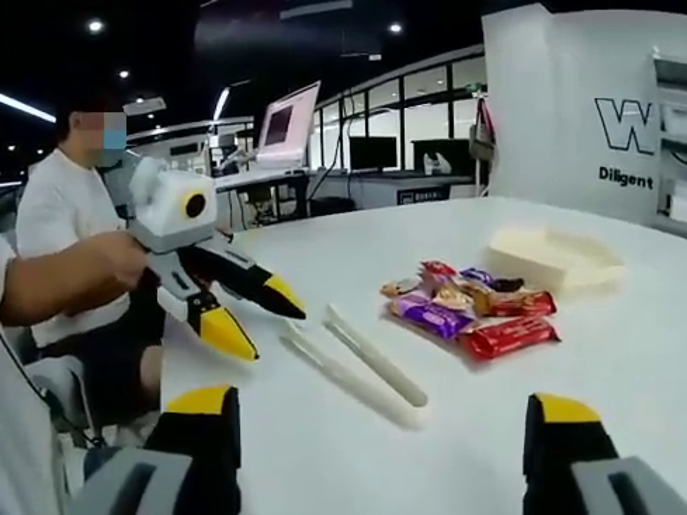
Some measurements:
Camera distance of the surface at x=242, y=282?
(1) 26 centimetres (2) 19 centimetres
1

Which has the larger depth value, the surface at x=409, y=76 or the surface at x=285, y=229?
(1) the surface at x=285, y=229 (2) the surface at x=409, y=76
2

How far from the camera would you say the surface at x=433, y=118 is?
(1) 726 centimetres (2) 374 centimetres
2

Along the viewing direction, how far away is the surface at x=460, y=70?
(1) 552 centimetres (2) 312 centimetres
2

